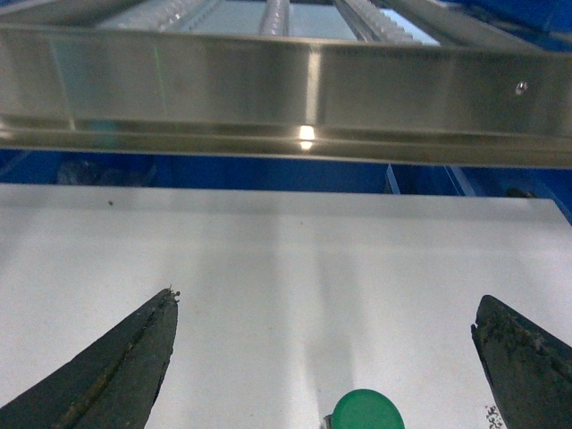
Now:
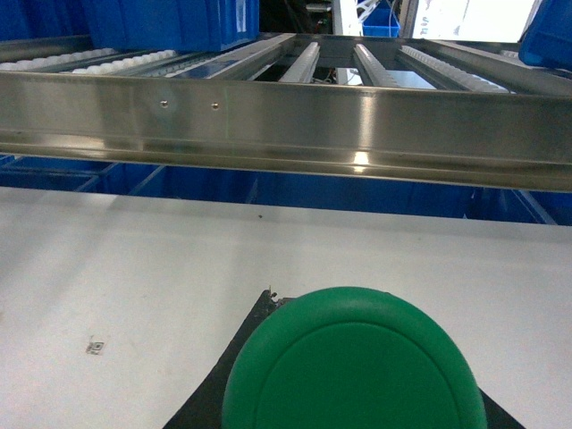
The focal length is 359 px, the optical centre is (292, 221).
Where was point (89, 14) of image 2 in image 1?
out of view
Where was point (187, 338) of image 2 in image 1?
out of view
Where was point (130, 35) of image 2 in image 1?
out of view
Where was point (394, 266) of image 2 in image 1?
[263, 262]
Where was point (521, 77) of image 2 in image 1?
[436, 17]
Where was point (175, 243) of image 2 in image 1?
out of view
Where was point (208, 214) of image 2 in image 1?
[41, 204]
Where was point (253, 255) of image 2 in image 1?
[88, 257]
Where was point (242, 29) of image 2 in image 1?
out of view
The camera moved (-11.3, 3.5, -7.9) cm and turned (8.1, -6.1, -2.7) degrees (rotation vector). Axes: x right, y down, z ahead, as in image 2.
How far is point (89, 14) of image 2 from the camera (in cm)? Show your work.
Same point in image 1: out of view, so can't triangulate
Depth by eye ≈ 81.8 cm
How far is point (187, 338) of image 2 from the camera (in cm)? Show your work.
Same point in image 1: out of view, so can't triangulate
Depth by eye ≈ 34.0 cm
